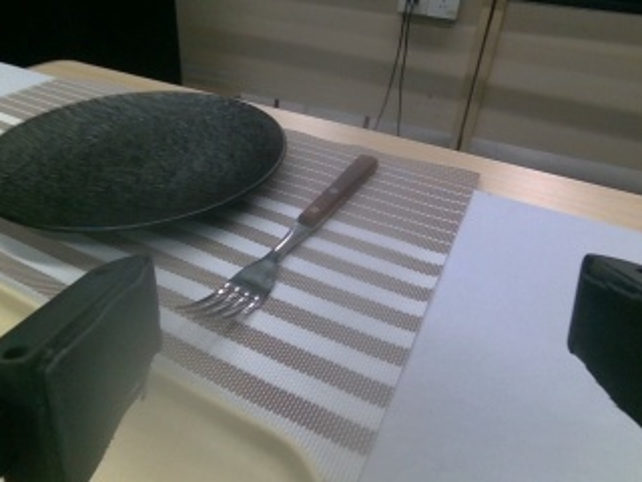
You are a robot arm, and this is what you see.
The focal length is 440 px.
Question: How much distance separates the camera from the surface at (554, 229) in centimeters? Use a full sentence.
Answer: The surface at (554, 229) sits 28.5 centimeters from the camera.

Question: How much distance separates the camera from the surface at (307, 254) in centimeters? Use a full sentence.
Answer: The surface at (307, 254) sits 25.7 centimeters from the camera.

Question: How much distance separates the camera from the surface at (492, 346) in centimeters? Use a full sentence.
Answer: The surface at (492, 346) sits 20.8 centimeters from the camera.

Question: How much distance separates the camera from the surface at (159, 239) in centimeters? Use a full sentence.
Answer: The surface at (159, 239) sits 26.1 centimeters from the camera.

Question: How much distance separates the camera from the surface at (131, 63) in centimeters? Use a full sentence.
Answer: The surface at (131, 63) sits 115.0 centimeters from the camera.

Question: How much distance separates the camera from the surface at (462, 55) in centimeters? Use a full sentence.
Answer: The surface at (462, 55) sits 129.0 centimeters from the camera.

